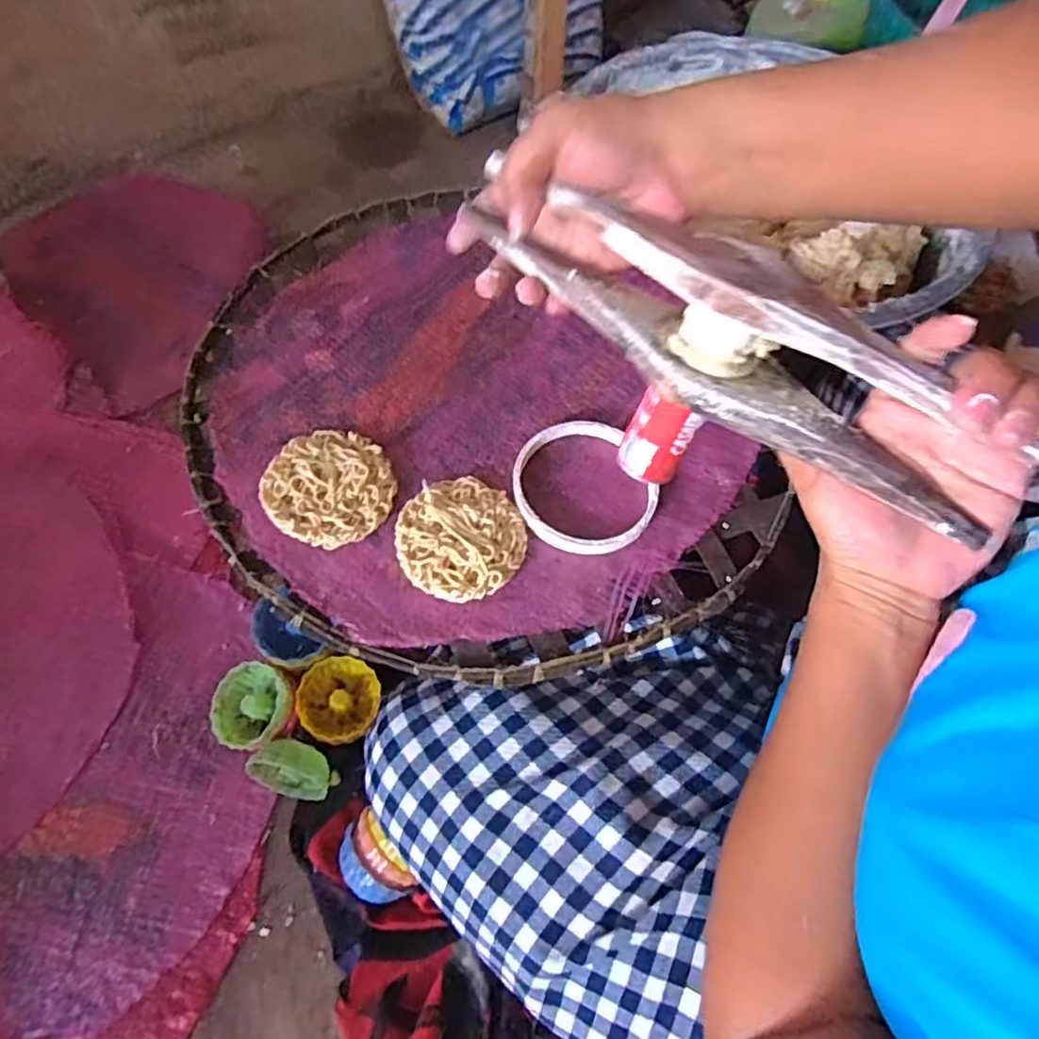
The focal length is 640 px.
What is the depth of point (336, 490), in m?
0.372
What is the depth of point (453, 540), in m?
0.363
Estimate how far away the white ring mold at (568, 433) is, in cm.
38.9
